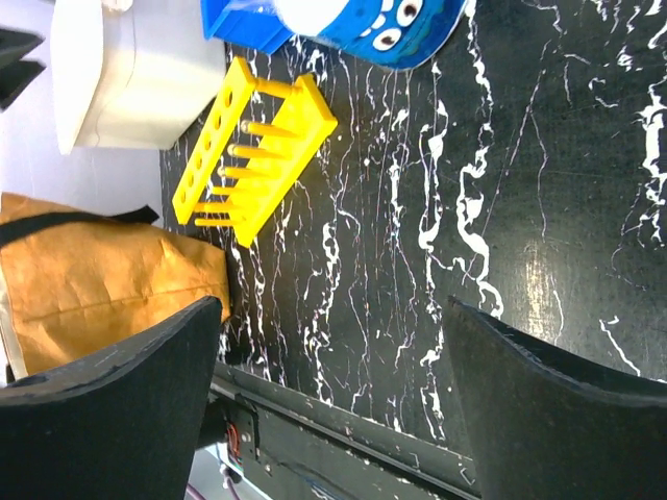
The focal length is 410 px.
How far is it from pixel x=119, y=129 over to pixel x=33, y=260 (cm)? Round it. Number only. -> 24
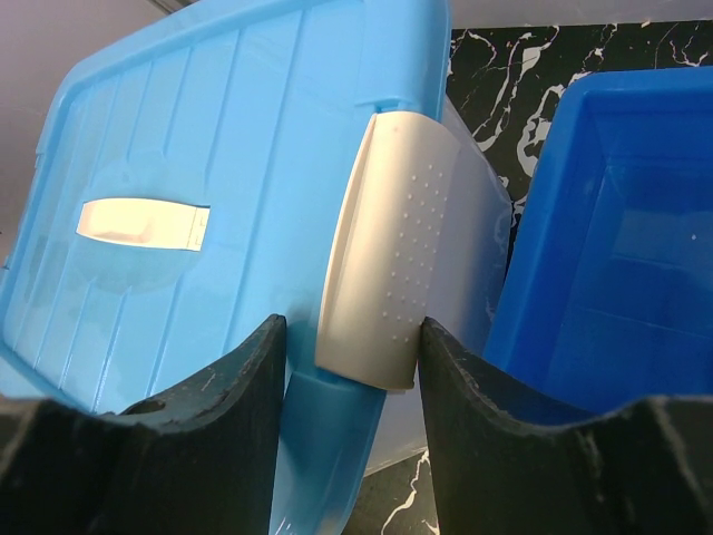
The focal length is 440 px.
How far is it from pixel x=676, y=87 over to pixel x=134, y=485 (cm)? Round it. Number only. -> 23
